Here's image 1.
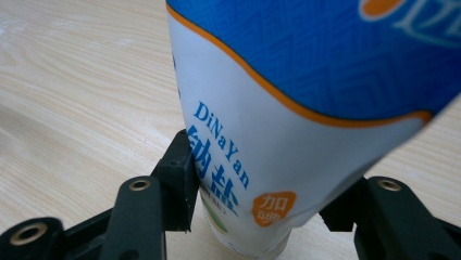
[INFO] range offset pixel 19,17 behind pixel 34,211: 17.5cm
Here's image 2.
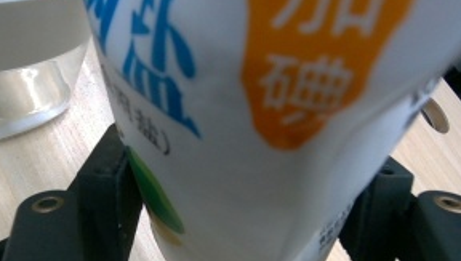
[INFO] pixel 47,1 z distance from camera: 9.8cm
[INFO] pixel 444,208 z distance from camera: 7.1cm
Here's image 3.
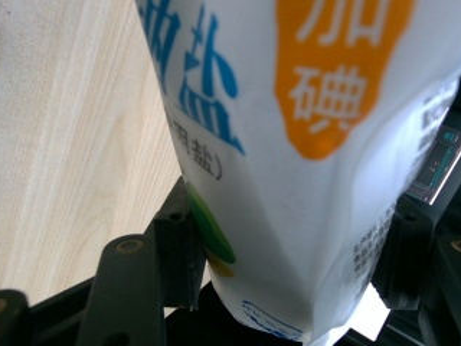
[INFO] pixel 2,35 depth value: 14.0cm
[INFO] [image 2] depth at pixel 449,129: 41.9cm
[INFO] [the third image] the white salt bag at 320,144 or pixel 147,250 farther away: Pixel 147,250
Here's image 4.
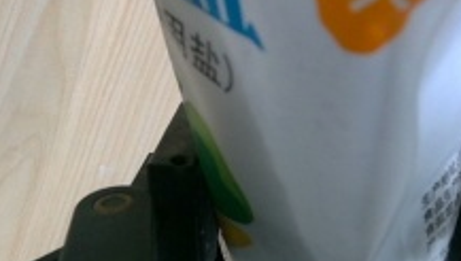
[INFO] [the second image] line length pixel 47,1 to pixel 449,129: 44.2cm
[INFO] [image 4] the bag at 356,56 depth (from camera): 5.0cm
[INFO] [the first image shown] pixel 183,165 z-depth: 7.3cm
